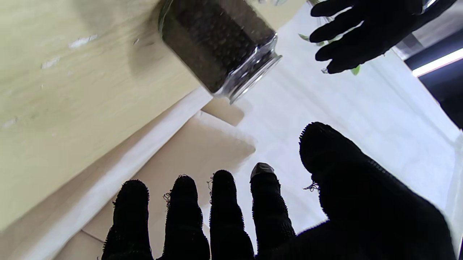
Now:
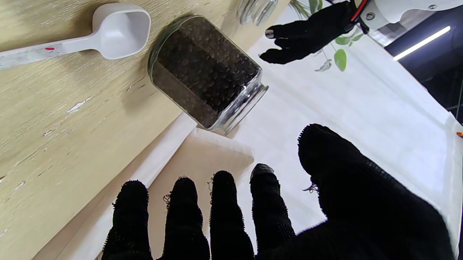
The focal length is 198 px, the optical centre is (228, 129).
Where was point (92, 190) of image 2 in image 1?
[88, 157]
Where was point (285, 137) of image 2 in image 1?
[288, 131]
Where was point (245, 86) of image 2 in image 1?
[257, 48]
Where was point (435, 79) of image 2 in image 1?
[449, 100]
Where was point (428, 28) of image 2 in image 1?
[444, 48]
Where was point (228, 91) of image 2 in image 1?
[239, 51]
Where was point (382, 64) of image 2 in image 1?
[395, 73]
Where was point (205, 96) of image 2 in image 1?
[215, 54]
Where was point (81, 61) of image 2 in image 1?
out of view
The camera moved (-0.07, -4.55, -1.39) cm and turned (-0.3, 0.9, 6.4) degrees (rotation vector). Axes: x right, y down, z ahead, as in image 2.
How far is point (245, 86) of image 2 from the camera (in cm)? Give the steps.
In image 1: (257, 48)
Lens distortion: small
Without the rotation = (257, 48) rotated by (0.3, -0.9, -6.4) degrees = (245, 44)
Shift in y = 44 - 86 = -42 px
Pixels from centre = 44 - 129 = -85 px
Depth = (focal length * move down - pixels from centre * move ahead) / shift = (198 * (-4.55) - (-85) * (-1.39)) / (-42) = (-900.9 - 118.15) / (-42) = -1019.05 / (-42) = 24.3 cm
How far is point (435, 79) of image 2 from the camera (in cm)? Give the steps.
In image 1: (449, 100)
Lens distortion: too large to triangulate
Depth: about 314.8 cm
